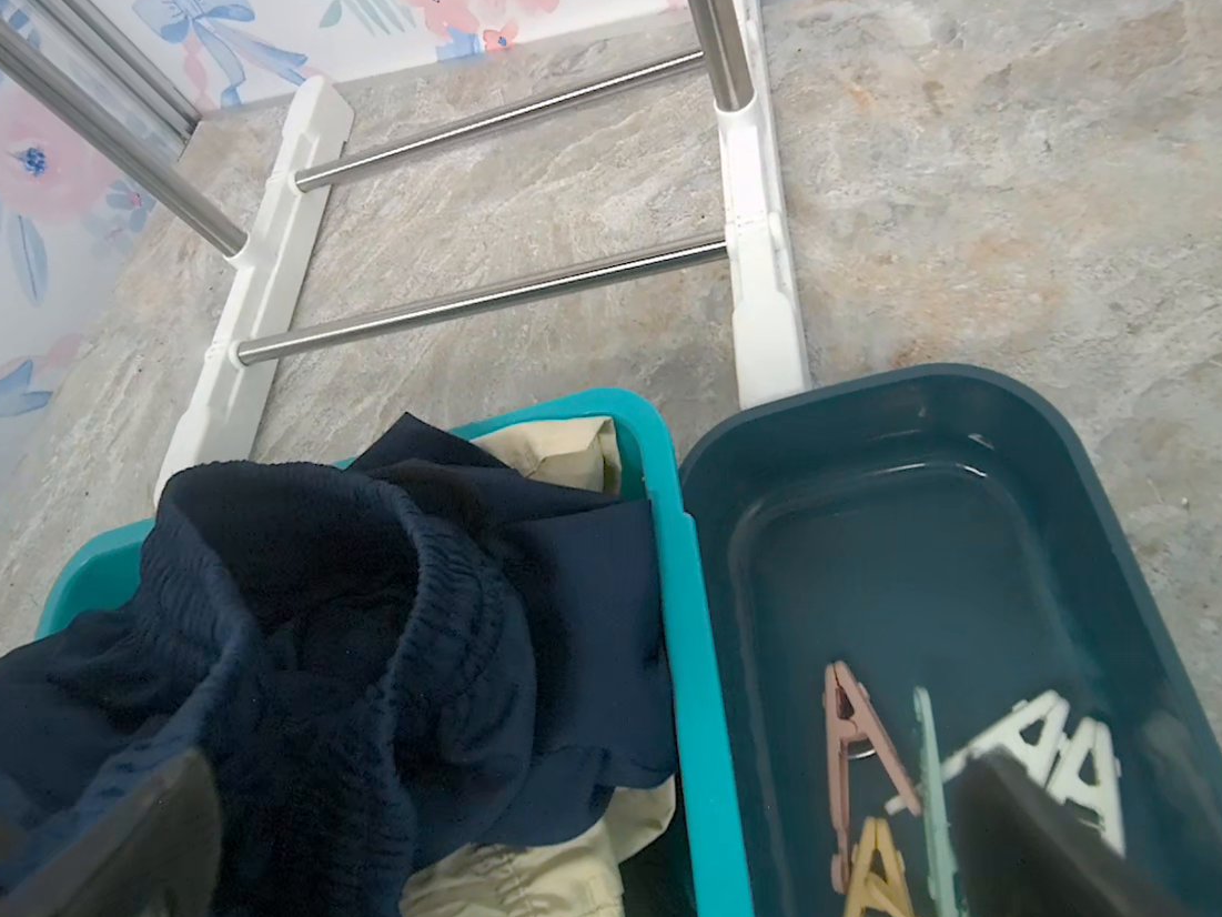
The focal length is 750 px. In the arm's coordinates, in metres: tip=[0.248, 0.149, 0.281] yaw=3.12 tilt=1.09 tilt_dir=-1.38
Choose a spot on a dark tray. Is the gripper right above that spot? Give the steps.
Dark tray: pixel (910, 534)
Where the gripper would land: (848, 874)
Offset right in the image ~ 0.049 m
Offset up in the image ~ 0.127 m
Image right, in the arm's axes = (cos(yaw), sin(yaw)) = (cos(3.12), sin(3.12)) = (-1.000, 0.022)
Image up, in the arm's axes = (-sin(yaw), cos(yaw)) = (-0.022, -1.000)
Move = offset right * image right + offset up * image up = 0.049 * (-1.000, 0.022) + 0.127 * (-0.022, -1.000) = (-0.052, -0.126) m
Goal = tip + move = (0.248, 0.149) + (-0.052, -0.126) = (0.196, 0.023) m
Distance to move = sqrt((-0.052)**2 + (-0.126)**2) = 0.136 m
Lined up (within 0.02 m)? 0.136 >= 0.02, so no
